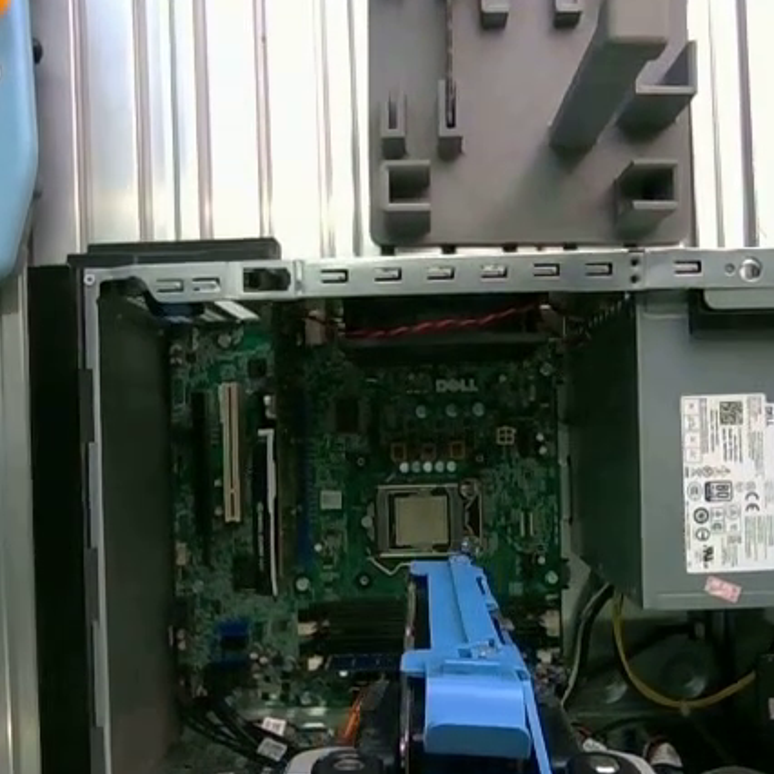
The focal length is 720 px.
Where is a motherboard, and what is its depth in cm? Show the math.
Position in the image: (335, 462)
Opposite edges: (173, 519), (560, 514)
Span in pixels = sqrt((560 - 173)**2 + (519 - 514)**2) = 387 px
True span ~ 24.3 cm
Distance = focal length * true span / span in pixels = 720 * 24.3 / 387 = 45.2 cm
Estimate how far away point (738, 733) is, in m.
0.431
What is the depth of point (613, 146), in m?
0.463
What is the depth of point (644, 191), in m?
0.447
